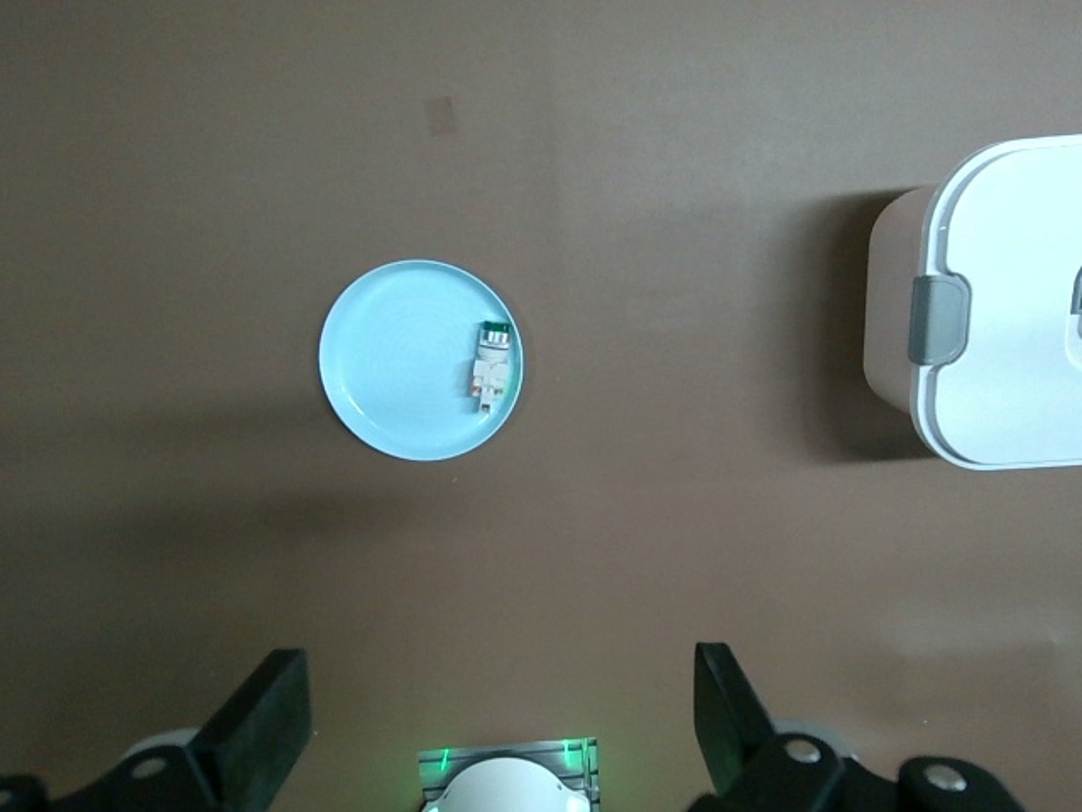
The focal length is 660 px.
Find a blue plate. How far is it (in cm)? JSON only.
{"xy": [403, 325], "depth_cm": 60.1}
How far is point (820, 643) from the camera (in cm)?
69.8
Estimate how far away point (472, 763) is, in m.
0.718
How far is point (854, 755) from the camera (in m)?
0.732
